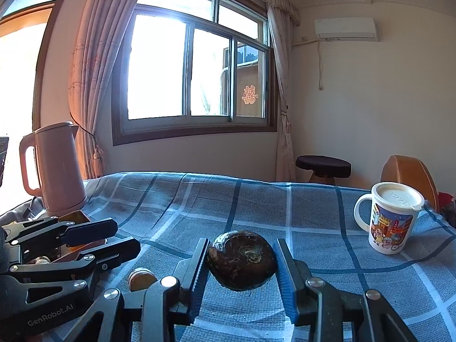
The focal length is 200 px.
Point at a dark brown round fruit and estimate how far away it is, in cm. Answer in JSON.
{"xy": [242, 262], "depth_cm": 10.0}
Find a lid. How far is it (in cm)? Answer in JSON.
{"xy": [397, 195], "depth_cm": 25.3}
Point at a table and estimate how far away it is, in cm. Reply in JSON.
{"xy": [302, 341], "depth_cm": 13.8}
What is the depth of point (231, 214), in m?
0.37
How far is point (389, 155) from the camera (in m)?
1.75
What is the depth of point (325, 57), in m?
1.89
